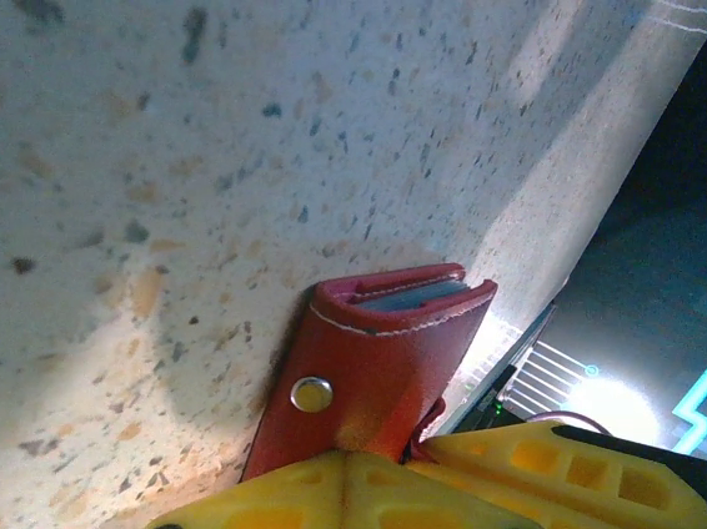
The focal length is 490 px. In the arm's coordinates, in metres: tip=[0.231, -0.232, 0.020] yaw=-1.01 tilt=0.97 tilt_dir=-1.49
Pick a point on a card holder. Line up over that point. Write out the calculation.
Card holder: pixel (365, 373)
Spot straight below the gripper: (283, 433)
Error right in the picture ≈ 0.009 m
Error up in the picture ≈ 0.022 m
Picture right, in the arm's axes = (cos(yaw), sin(yaw)) = (cos(-1.01), sin(-1.01)) = (0.532, -0.847)
Picture up, in the arm's axes = (-sin(yaw), cos(yaw)) = (0.847, 0.532)
Move = error right × picture right + error up × picture up = 0.009 × (0.532, -0.847) + 0.022 × (0.847, 0.532) = (0.023, 0.004) m
Target = tip + move = (0.231, -0.232) + (0.023, 0.004) = (0.254, -0.228) m
Distance to move = √(0.023² + 0.004²) = 0.023 m
Lined up before the move (within 0.02 m)? 0.023 ≥ 0.02, so no
